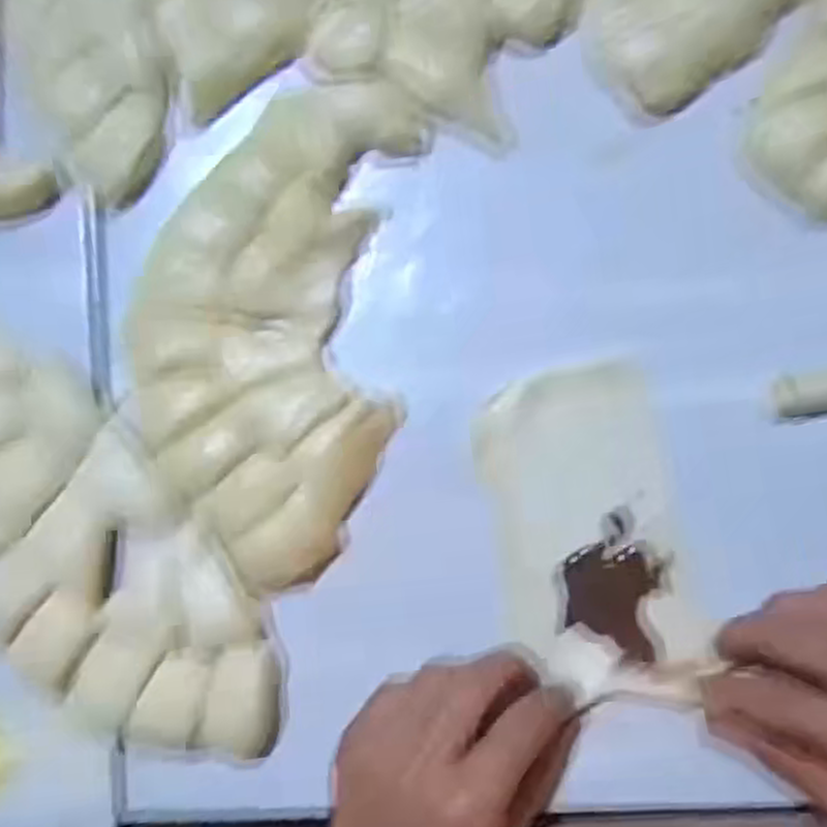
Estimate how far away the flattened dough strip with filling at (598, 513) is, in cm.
38.1
